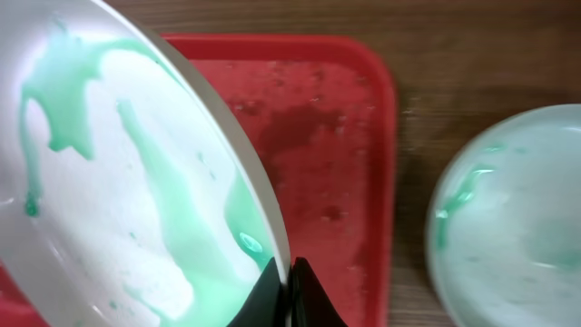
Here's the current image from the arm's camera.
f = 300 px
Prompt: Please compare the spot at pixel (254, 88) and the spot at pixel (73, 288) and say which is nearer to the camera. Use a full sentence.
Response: Looking at the spot at pixel (254, 88) and the spot at pixel (73, 288), what sits nearer the lens is the spot at pixel (73, 288).

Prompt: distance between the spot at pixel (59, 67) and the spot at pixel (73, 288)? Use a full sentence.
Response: From the spot at pixel (59, 67) to the spot at pixel (73, 288) it is 11.5 centimeters.

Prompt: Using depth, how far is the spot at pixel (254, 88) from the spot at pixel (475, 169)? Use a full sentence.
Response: The distance separating the spot at pixel (254, 88) and the spot at pixel (475, 169) is roughly 17.3 centimeters.

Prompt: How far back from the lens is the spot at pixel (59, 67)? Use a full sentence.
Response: The spot at pixel (59, 67) lies at roughly 12.7 centimeters from the camera.

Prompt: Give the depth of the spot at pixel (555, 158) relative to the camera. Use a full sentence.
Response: The spot at pixel (555, 158) lies at roughly 20.9 centimeters from the camera.

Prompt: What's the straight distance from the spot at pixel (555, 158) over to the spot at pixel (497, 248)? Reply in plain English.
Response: Straight-line distance, the spot at pixel (555, 158) to the spot at pixel (497, 248): 7.6 centimeters.

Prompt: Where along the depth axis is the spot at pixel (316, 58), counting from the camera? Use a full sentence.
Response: The spot at pixel (316, 58) is at a depth of 23.0 centimeters.

